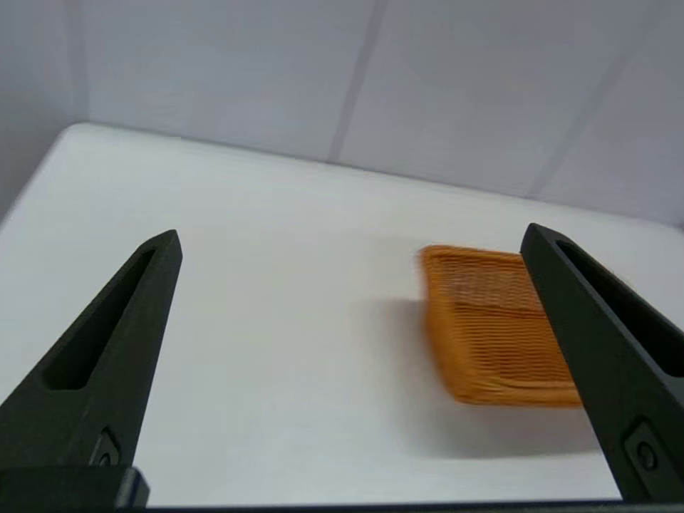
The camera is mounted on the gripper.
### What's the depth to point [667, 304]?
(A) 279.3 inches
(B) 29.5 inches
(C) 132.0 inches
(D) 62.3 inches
(B)

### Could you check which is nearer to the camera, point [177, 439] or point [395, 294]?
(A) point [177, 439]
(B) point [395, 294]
(A)

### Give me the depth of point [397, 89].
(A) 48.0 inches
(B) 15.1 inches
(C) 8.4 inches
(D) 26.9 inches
(D)

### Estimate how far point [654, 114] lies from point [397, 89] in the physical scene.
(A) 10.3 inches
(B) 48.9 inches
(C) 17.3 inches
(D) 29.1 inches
(C)

